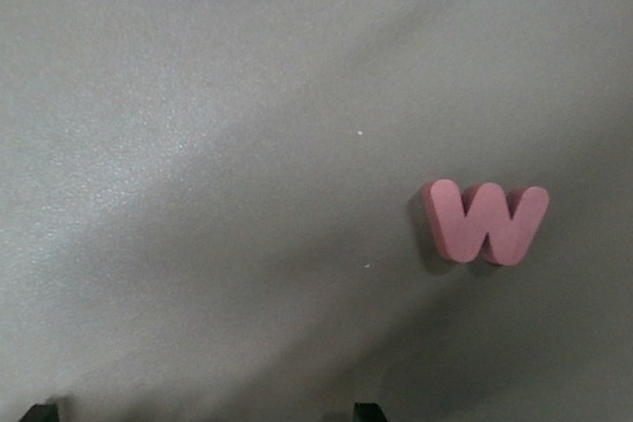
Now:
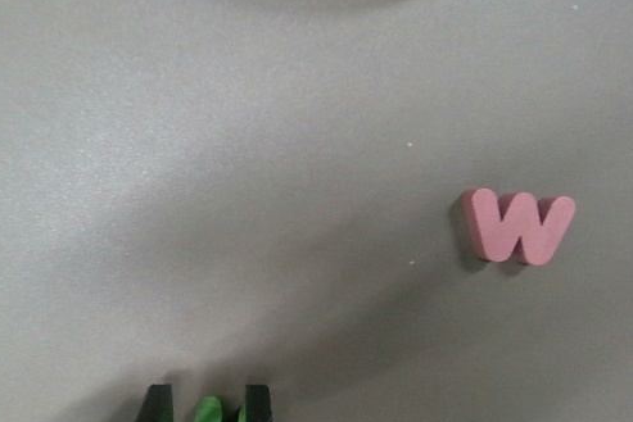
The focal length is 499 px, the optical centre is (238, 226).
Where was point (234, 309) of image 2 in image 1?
[166, 324]
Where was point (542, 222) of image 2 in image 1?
[512, 216]
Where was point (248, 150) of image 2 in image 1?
[177, 144]
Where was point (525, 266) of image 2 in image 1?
[495, 266]
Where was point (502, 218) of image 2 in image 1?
[466, 213]
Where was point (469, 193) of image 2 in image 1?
[428, 185]
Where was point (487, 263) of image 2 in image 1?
[451, 264]
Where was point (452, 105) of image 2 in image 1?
[406, 88]
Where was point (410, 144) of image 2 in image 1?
[360, 132]
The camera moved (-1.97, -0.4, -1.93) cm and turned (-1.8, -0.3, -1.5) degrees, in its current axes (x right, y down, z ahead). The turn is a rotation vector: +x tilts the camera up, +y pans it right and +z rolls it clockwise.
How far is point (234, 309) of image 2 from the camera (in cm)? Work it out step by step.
In image 1: (166, 324)
Lens distortion: small
Corrected for the turn = (166, 324) rotated by (1.8, 0.3, 1.5) degrees = (167, 306)
Disparity in x = 167 - 234 = -67 px
Pixels from centre = 167 - 238 = -71 px
Depth = (focal length * move right - pixels from centre * move ahead) / disparity = (499 * (-1.97) - (-71) * (-1.93)) / (-67) = (-983.03 - 137.03) / (-67) = -1120.06 / (-67) = 16.7 cm
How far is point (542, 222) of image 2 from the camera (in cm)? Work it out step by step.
In image 1: (512, 216)
Lens distortion: small
Corrected for the turn = (512, 216) rotated by (1.8, 0.3, 1.5) degrees = (516, 207)
Disparity in x = 516 - 542 = -26 px
Pixels from centre = 516 - 238 = 278 px
Depth = (focal length * move right - pixels from centre * move ahead) / disparity = (499 * (-1.97) - 278 * (-1.93)) / (-26) = (-983.03 - (-536.54)) / (-26) = -446.49 / (-26) = 17.2 cm
